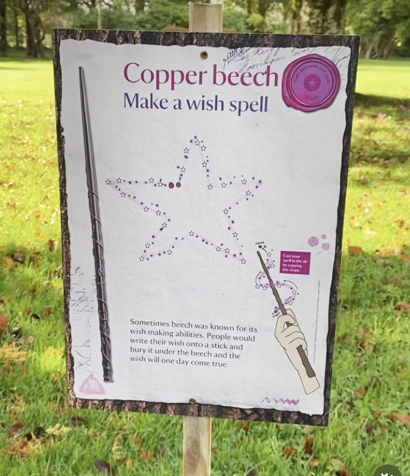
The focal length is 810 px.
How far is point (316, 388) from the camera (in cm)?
93.9
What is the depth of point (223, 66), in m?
0.86
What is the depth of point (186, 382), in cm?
94.9
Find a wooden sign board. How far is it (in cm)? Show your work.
Position in the image: (203, 219)
Edges: (200, 35), (203, 414)
Span in the image = √((203 - 200)² + (414 - 35)²) = 379 px
Real span ≈ 42.0 cm
Distance = focal length · real span / span in the image = 810 · 42.0 / 379 = 89.8 cm
